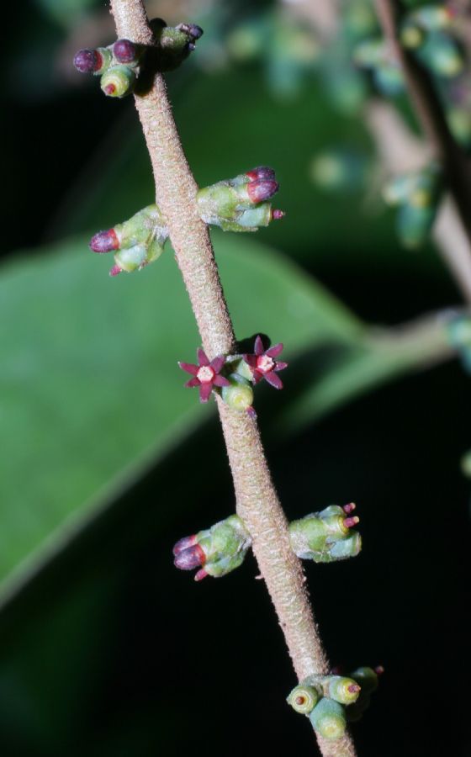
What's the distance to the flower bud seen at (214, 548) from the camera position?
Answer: ~16.4 centimetres
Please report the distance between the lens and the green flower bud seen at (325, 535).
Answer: ~16.3 centimetres
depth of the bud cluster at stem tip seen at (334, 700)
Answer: ~16.0 centimetres
